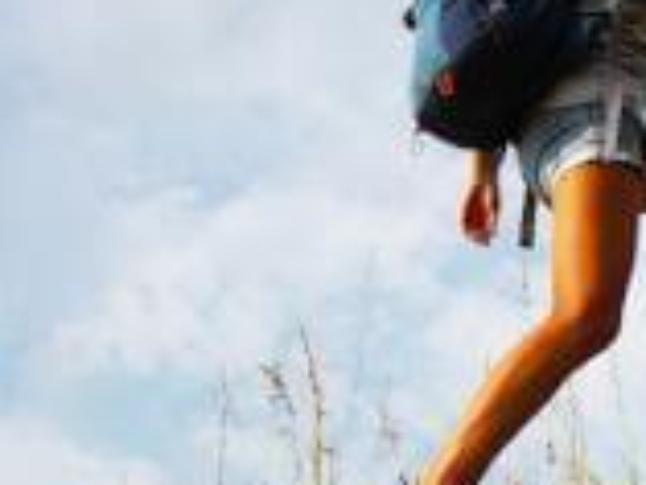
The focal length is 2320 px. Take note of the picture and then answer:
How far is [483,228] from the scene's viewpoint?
5.30 meters

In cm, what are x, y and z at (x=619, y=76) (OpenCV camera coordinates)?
(60, -34, 475)

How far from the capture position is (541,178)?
15.9 ft

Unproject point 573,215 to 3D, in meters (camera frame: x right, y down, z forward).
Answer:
(0.51, -0.05, 4.69)

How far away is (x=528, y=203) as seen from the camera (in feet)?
16.5

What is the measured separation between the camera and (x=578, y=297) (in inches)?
184

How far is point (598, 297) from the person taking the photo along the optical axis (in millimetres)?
4687

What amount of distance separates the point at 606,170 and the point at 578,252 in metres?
0.18

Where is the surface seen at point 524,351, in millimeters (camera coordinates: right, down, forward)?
(410, 221, 4723)

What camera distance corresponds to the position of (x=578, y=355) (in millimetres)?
4720

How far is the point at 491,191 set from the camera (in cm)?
522

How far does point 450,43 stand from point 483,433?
803 millimetres

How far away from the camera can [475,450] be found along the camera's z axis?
477cm

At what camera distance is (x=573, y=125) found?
15.5ft

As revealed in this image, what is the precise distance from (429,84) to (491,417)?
709mm
